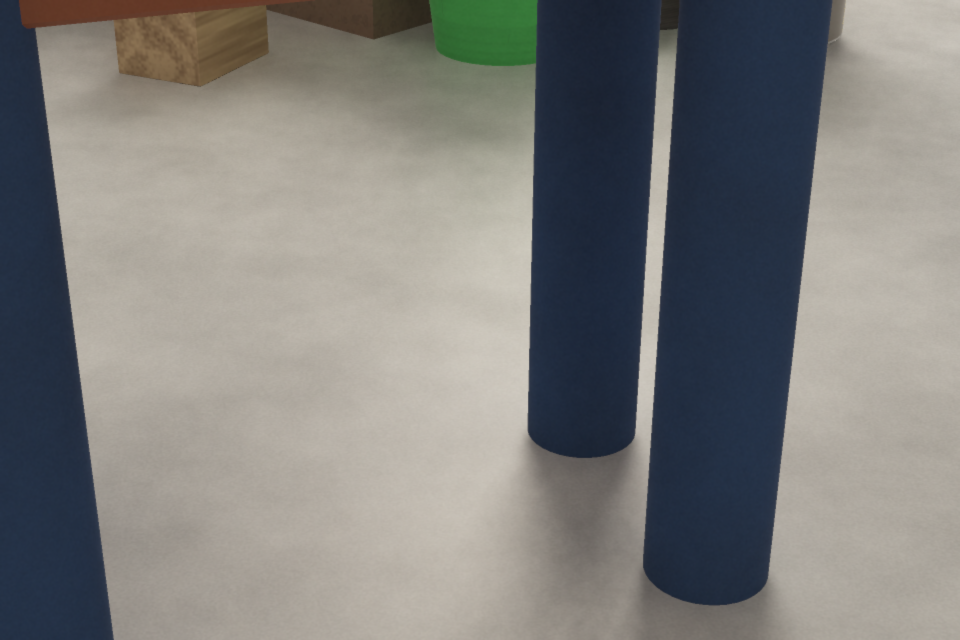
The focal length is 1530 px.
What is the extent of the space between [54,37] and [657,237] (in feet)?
1.117

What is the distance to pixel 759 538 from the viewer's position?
0.326 meters

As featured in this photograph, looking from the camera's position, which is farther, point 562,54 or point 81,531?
point 562,54

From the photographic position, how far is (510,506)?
363 millimetres

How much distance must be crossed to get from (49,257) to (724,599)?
0.164 m

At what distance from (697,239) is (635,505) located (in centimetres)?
9.2

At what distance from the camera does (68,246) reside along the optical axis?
1.628 ft

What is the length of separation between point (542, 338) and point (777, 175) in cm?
10.2

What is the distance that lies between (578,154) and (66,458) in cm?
14.2

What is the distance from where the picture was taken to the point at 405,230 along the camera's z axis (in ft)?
1.671

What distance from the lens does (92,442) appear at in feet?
1.273

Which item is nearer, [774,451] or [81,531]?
[81,531]

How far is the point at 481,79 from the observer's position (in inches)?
25.74

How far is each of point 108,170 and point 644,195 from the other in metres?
0.265

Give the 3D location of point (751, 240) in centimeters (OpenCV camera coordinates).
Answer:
(5.2, -1.5, 29.1)

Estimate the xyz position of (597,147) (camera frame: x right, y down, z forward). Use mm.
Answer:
(27, -39, 346)

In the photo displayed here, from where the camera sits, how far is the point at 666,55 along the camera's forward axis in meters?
0.686

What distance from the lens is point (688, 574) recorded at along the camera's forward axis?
328 millimetres

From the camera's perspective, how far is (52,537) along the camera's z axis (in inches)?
10.26

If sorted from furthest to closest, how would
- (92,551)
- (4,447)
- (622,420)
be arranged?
(622,420) → (92,551) → (4,447)

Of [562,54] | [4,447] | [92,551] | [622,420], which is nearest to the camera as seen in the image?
[4,447]

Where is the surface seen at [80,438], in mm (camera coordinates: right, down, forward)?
(-68, 20, 261)
